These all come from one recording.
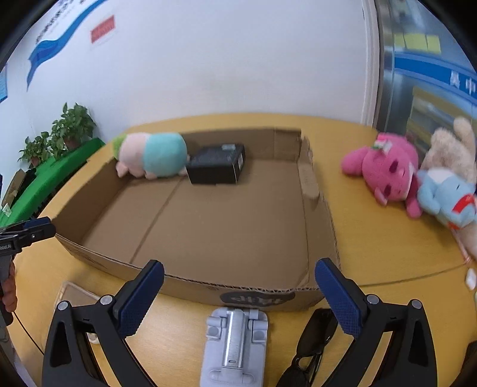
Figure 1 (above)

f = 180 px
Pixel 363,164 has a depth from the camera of 32.3 cm.
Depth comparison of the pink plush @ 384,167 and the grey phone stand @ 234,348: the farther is the pink plush.
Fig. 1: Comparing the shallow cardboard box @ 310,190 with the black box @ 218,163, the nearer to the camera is the shallow cardboard box.
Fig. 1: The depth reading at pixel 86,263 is 23.7 cm.
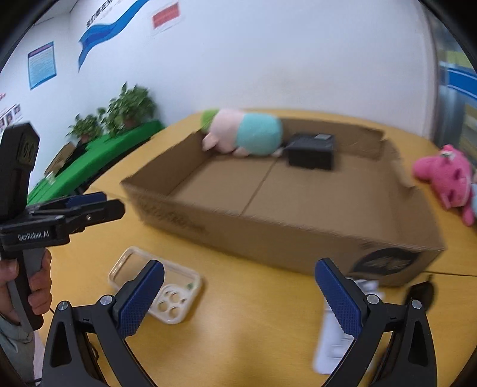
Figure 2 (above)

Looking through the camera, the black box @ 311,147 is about 32.5 cm away.
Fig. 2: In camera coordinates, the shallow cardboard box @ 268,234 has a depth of 16.7 cm.
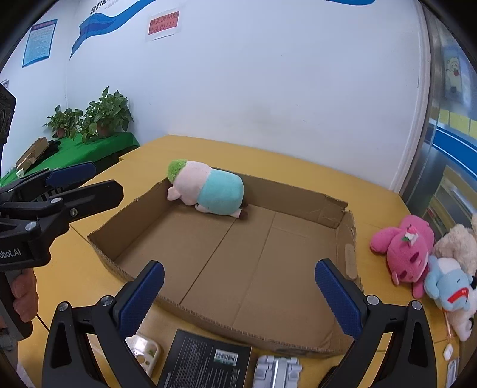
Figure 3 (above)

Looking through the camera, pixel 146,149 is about 77.3 cm away.
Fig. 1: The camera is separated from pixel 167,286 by 16.6 cm.
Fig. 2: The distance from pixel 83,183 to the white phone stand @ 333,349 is 117.1 cm.
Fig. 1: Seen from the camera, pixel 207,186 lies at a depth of 36.2 cm.
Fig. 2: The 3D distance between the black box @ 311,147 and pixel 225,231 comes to 24.9 cm.
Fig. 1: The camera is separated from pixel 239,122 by 67.9 cm.
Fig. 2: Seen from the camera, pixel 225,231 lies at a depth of 19.5 cm.
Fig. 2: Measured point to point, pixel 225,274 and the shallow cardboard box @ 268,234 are 8.5 cm apart.
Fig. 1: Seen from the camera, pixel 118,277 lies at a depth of 21.6 cm.
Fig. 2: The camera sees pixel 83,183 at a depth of 74.8 cm.
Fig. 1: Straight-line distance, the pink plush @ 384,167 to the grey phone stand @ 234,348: 37.0 cm.
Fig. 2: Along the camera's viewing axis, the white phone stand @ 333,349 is 11.2 cm out.
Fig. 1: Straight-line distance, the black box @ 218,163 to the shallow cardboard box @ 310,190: 17.8 cm.
